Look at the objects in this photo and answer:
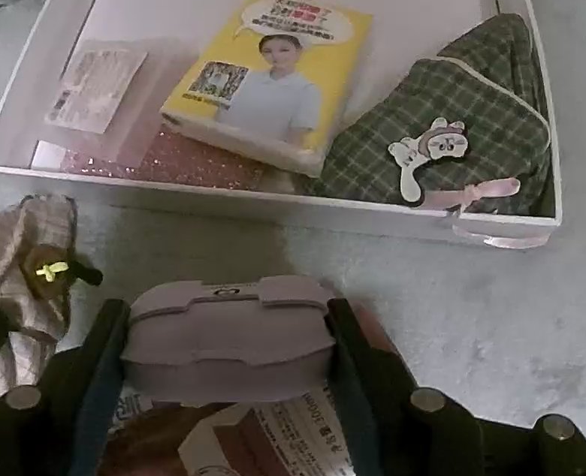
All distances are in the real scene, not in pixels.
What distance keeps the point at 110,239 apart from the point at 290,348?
0.461ft

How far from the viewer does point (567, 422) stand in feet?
0.25

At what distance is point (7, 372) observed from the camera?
14.6 cm

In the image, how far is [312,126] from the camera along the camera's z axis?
0.18 m

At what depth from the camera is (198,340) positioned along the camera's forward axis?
10.5 cm

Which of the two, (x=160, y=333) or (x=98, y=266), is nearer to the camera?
(x=160, y=333)

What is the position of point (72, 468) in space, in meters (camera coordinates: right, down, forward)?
(-0.035, 0.040, 0.065)

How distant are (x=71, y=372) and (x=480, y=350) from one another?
0.497 feet

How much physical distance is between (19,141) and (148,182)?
0.10 metres

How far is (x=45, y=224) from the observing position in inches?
6.92

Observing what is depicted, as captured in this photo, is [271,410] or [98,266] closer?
[271,410]

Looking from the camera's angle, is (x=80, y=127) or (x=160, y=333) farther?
(x=80, y=127)

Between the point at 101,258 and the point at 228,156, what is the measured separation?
8.0 cm

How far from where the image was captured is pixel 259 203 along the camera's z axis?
17.6cm

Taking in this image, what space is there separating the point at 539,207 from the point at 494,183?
3.4cm

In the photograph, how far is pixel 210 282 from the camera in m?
0.20

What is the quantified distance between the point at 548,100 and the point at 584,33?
11.8 centimetres

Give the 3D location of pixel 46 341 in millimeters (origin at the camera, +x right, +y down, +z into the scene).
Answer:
(-94, 43, 159)

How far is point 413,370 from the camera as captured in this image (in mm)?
174

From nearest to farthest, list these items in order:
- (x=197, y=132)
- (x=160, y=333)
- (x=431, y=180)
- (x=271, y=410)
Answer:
(x=160, y=333) → (x=271, y=410) → (x=431, y=180) → (x=197, y=132)

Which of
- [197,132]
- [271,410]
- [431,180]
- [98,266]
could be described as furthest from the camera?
[98,266]

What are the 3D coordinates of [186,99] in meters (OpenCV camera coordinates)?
(-0.044, -0.058, 0.182)

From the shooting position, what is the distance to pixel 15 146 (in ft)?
0.70
